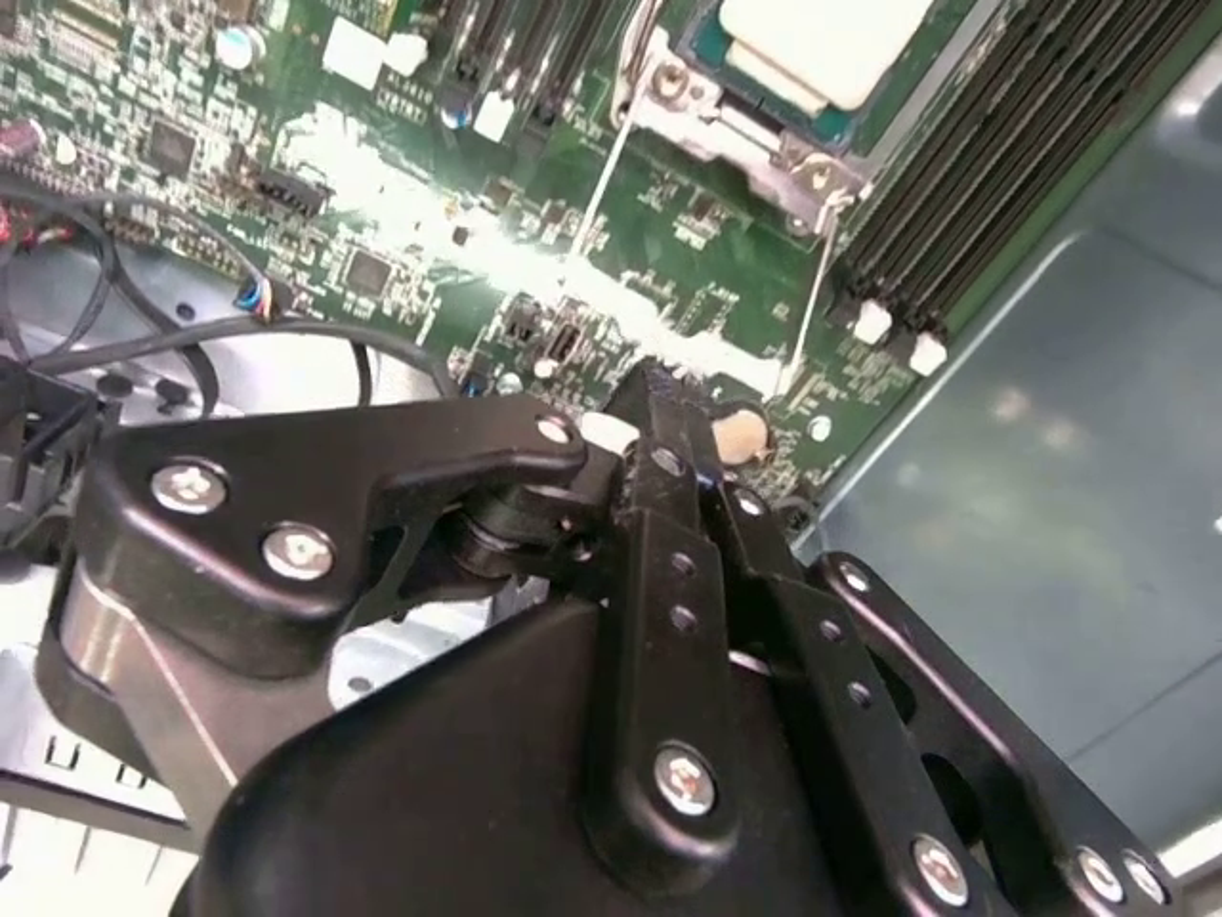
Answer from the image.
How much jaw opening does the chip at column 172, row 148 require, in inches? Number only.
0.5
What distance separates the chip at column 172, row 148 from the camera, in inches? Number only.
7.9
